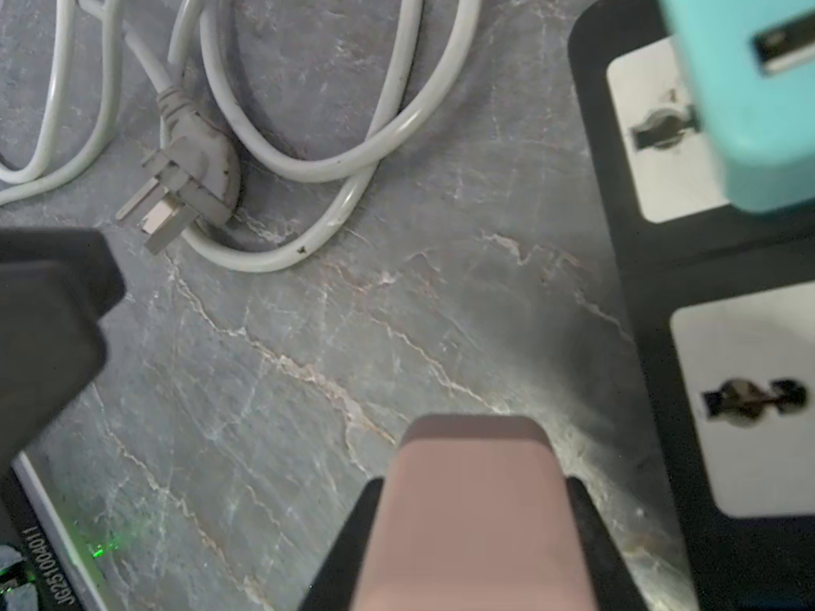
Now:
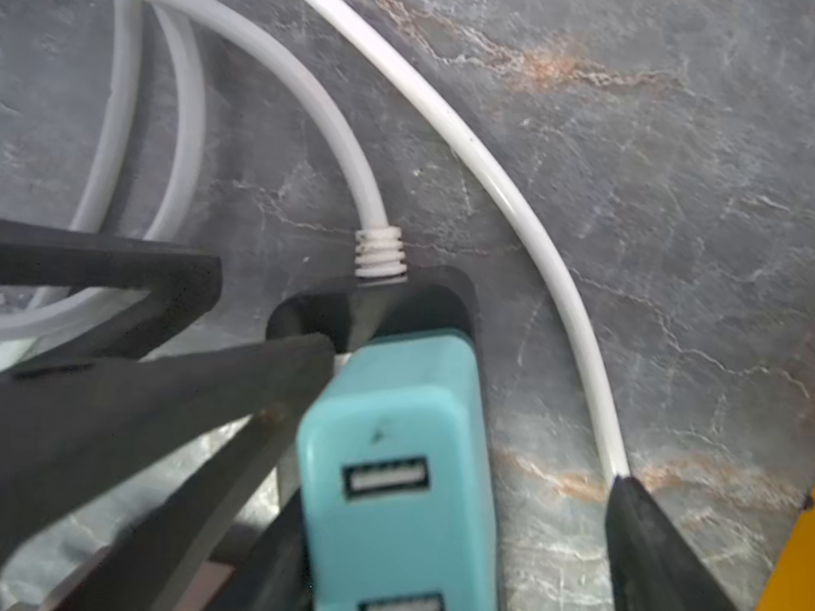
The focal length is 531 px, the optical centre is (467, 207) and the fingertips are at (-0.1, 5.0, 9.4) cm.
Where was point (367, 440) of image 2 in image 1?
out of view
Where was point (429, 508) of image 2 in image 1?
out of view
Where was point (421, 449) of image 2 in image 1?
out of view
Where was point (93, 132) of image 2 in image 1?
[396, 5]
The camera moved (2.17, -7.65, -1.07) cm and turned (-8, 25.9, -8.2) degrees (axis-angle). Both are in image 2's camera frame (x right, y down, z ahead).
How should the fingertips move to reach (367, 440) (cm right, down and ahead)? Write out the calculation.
Match in image 1: out of view, so can't triangulate
Depth by eye ≈ 7.6 cm
Right of the camera ≈ -1.5 cm
Down from the camera ≈ 3.2 cm
Offset = (right, down, depth) - fingertips = (-1.5, 3.2, 7.6) - (-0.1, 5.0, 9.4) = (-1.4, -1.8, -1.8) cm
Would the fingertips close on that exact spot? no
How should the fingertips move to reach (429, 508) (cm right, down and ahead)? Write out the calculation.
Match in image 1: out of view, so can't triangulate
Depth by eye ≈ 7.6 cm
Right of the camera ≈ -0.6 cm
Down from the camera ≈ 4.0 cm
Offset = (right, down, depth) - fingertips = (-0.6, 4.0, 7.6) - (-0.1, 5.0, 9.4) = (-0.5, -1.0, -1.8) cm
Would the fingertips close on that exact spot? maybe
